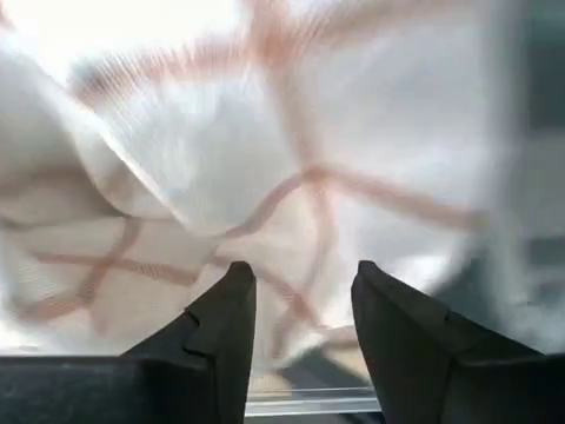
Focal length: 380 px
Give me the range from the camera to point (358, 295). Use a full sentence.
The camera depth at point (358, 295) is 10.1 centimetres.
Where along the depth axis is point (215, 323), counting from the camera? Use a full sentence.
The camera sees point (215, 323) at a depth of 6.8 centimetres.
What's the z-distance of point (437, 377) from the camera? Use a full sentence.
The range from the camera to point (437, 377) is 6.3 centimetres.
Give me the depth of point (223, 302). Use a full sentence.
Along the camera's viewing axis, point (223, 302) is 7.8 centimetres out.
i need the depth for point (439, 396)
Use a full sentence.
The camera depth at point (439, 396) is 6.2 centimetres.
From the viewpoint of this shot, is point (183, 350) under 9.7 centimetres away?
Yes.
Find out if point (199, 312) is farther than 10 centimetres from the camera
No.
